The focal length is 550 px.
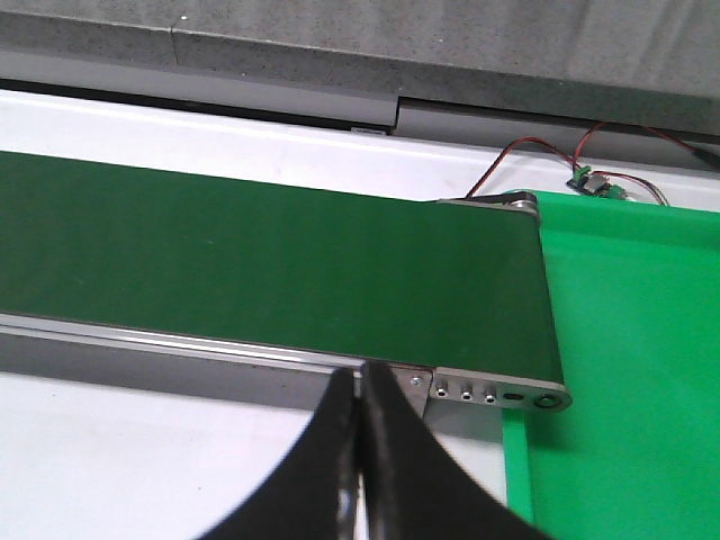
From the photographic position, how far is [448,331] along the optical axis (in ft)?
1.127

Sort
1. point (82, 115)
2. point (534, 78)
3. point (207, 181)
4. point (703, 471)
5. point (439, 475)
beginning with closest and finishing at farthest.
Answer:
point (439, 475)
point (703, 471)
point (207, 181)
point (534, 78)
point (82, 115)

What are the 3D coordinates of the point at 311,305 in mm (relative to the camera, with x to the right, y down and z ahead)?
(-29, 31, 351)

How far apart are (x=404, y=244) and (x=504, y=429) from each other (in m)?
0.138

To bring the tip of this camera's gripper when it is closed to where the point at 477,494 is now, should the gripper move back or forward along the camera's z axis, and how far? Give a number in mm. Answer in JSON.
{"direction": "back", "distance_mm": 48}

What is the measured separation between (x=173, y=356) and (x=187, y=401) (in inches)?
2.12

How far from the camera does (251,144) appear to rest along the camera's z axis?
0.578m

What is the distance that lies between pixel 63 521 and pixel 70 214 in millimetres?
197

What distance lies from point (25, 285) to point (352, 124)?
1.209ft

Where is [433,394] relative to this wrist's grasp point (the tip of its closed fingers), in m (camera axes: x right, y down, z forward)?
(0.043, 0.050, 0.214)

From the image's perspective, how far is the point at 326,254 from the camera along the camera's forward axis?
0.382 metres

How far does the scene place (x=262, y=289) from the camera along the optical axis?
357 mm

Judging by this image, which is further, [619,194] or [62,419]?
[619,194]

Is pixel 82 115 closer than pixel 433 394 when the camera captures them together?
No

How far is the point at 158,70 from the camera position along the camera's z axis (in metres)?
0.581

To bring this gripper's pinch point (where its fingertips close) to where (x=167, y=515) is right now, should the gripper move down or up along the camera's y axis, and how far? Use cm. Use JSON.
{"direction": "down", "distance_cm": 11.9}

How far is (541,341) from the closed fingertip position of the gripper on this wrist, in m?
0.251

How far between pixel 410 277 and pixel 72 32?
42.6 centimetres

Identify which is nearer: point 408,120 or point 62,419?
point 62,419

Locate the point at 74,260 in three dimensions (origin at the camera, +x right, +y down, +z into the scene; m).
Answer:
(-0.183, 0.002, 0.362)

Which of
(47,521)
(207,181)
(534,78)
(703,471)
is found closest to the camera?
(47,521)

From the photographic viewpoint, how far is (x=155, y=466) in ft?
1.130

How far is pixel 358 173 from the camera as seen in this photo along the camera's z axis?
55.6cm

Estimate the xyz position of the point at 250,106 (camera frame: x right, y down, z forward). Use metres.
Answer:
(-0.116, -0.164, 0.606)

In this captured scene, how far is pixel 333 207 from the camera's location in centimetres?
41.5

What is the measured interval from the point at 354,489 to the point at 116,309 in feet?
0.984

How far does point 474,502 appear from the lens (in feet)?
0.219
